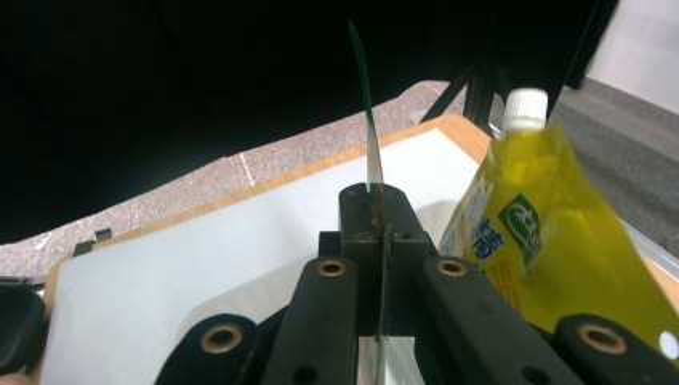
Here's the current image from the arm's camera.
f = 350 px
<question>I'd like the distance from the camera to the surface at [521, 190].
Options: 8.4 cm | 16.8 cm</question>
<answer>16.8 cm</answer>
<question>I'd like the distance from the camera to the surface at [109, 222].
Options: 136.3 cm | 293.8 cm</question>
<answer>136.3 cm</answer>
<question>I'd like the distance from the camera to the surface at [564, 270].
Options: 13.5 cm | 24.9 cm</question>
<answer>13.5 cm</answer>
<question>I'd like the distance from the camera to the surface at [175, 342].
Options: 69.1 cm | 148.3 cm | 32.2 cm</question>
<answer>32.2 cm</answer>
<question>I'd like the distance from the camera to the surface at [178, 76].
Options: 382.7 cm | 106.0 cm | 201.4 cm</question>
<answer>106.0 cm</answer>
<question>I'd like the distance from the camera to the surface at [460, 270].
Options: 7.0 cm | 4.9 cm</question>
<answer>7.0 cm</answer>
